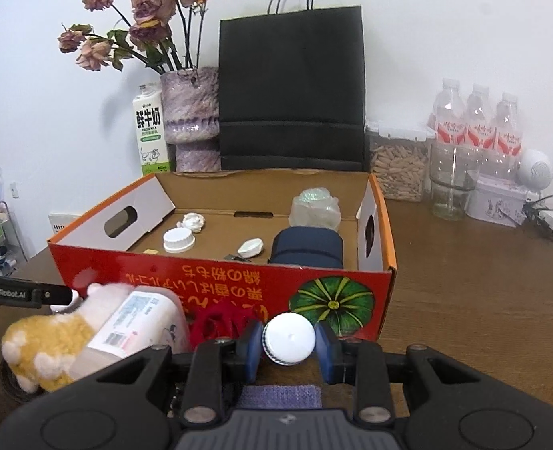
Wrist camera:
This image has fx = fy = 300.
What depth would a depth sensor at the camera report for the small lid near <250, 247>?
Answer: Approx. 32.7 centimetres.
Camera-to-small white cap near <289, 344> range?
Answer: Approx. 12.7 centimetres.
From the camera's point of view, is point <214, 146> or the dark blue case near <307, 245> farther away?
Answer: Point <214, 146>.
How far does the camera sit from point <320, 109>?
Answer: Approx. 45.5 centimetres.
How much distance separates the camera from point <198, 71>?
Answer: Approx. 49.0 centimetres.
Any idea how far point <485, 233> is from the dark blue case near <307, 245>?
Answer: Approx. 29.2 centimetres.
